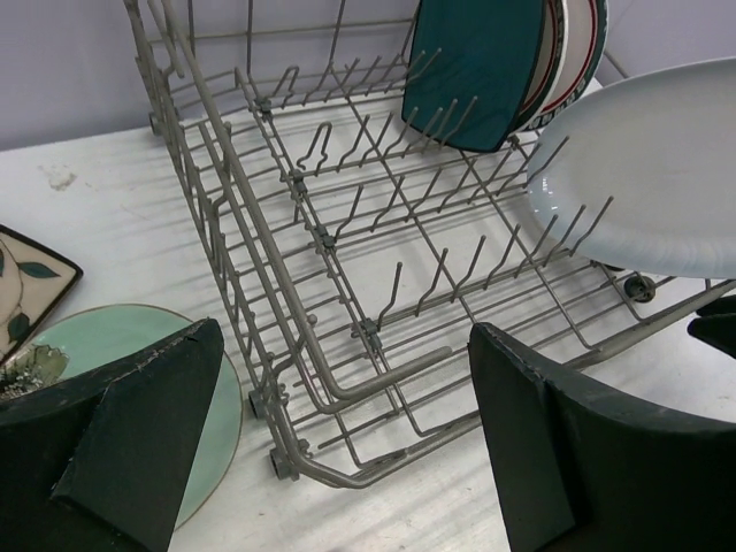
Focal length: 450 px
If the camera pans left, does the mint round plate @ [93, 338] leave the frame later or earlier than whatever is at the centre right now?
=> Later
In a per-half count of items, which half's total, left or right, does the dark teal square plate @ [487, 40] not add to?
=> Left
